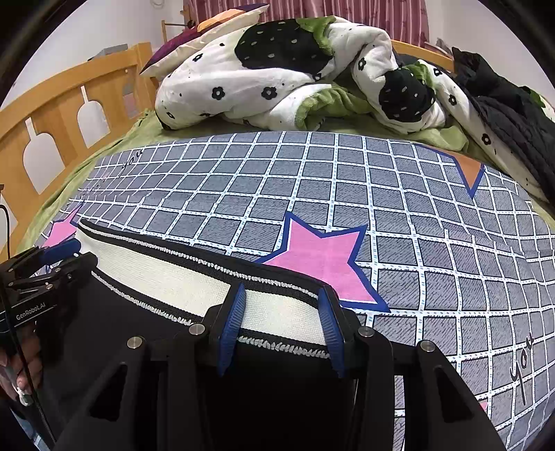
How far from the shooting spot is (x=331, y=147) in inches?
11.23

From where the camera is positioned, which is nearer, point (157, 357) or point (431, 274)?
point (157, 357)

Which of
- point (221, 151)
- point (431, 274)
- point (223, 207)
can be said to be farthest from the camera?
point (221, 151)

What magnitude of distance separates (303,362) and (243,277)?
65 millimetres

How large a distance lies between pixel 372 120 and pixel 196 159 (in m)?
0.354

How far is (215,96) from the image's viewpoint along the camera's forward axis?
12.39 inches

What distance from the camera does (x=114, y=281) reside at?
13.5 cm

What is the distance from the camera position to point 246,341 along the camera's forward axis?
4.12 inches

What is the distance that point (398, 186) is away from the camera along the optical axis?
0.228m

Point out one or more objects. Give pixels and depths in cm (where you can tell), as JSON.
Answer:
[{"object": "pink star", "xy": [323, 257], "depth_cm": 17.7}, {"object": "waistband", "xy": [180, 281], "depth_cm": 13.5}, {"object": "dark jacket", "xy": [513, 118]}, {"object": "pants", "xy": [132, 333]}]

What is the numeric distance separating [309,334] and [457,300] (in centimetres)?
14.0

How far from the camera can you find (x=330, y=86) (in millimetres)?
308

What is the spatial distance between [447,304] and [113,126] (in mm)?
1027

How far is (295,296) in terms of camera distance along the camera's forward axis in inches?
4.89

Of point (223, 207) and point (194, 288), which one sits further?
point (223, 207)

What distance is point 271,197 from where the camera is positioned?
0.774 feet

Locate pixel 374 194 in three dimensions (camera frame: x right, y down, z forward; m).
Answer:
(0.106, -0.048, 0.224)

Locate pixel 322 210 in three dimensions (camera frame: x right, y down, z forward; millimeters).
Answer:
(42, -27, 216)
